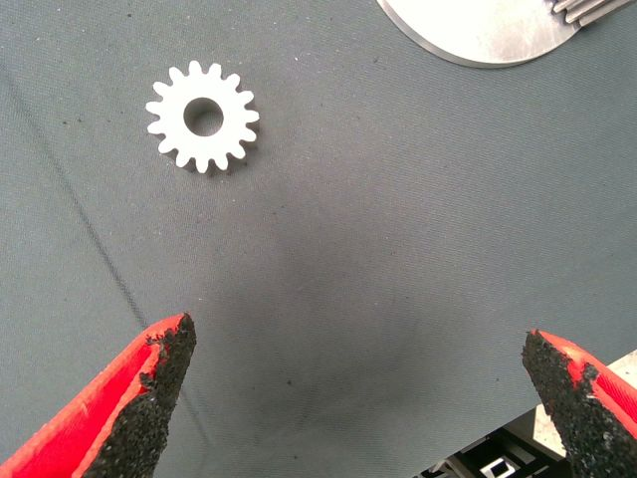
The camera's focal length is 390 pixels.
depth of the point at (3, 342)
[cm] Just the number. 16.2
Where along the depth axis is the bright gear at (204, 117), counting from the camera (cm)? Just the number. 16.0
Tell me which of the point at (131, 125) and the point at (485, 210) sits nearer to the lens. point at (131, 125)
